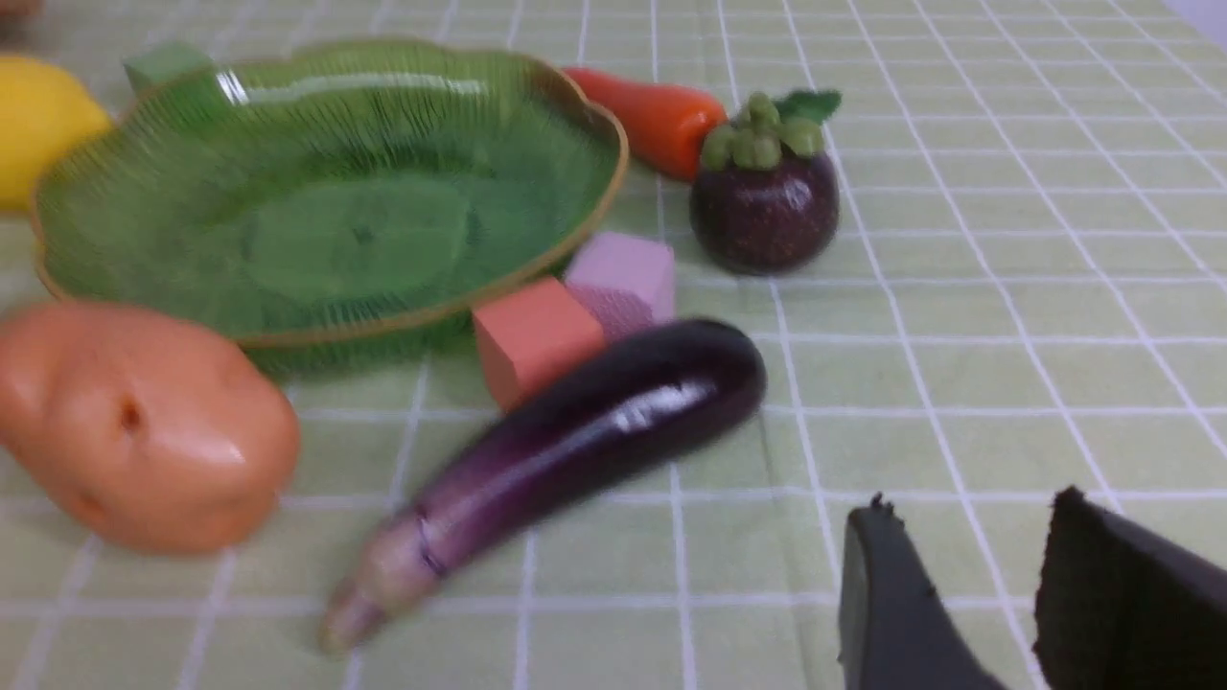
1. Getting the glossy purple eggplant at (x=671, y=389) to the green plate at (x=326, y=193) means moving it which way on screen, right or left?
Left
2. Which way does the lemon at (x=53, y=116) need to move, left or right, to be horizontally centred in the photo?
Right
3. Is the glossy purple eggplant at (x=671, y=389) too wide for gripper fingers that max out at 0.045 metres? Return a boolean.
False
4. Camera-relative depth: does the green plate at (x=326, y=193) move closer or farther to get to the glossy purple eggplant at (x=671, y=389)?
Closer
